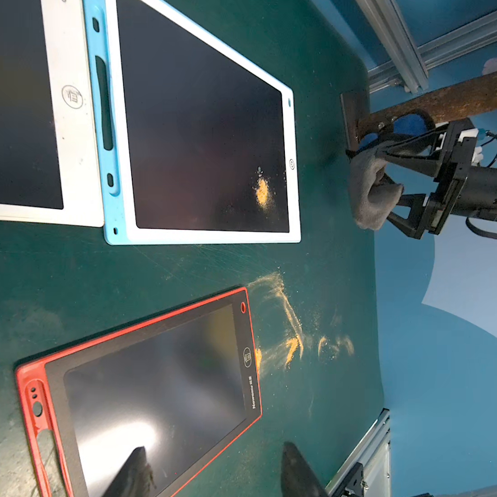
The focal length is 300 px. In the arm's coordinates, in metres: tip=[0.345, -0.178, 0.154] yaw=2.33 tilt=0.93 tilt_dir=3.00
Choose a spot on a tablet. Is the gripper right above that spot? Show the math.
Tablet: at (194, 122)
Where the gripper would land: (56, 367)
Offset right in the image ~ 0.109 m
Offset up in the image ~ 0.186 m
Image right, in the arm's axes = (cos(yaw), sin(yaw)) = (cos(2.33), sin(2.33)) = (-0.688, 0.725)
Image up, in the arm's axes = (-sin(yaw), cos(yaw)) = (-0.725, -0.688)
Move = offset right * image right + offset up * image up = 0.109 * (-0.688, 0.725) + 0.186 * (-0.725, -0.688) = (-0.210, -0.049) m
Target = tip + move = (0.345, -0.178) + (-0.210, -0.049) = (0.135, -0.227) m
Length of the move = sqrt((-0.210)**2 + (-0.049)**2) = 0.216 m
Lined up (within 0.02 m)? 0.216 >= 0.02, so no
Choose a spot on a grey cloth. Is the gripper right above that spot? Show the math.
Grey cloth: at (375, 199)
Where the gripper would land: (56, 367)
Offset right in the image ~ 0.374 m
Offset up in the image ~ 0.159 m
Image right, in the arm's axes = (cos(yaw), sin(yaw)) = (cos(2.33), sin(2.33)) = (-0.688, 0.725)
Image up, in the arm's axes = (-sin(yaw), cos(yaw)) = (-0.725, -0.688)
Move = offset right * image right + offset up * image up = 0.374 * (-0.688, 0.725) + 0.159 * (-0.725, -0.688) = (-0.373, 0.162) m
Target = tip + move = (0.345, -0.178) + (-0.373, 0.162) = (-0.028, -0.016) m
Length of the move = sqrt((-0.373)**2 + 0.162**2) = 0.407 m
Lined up (within 0.02 m)? 0.407 >= 0.02, so no
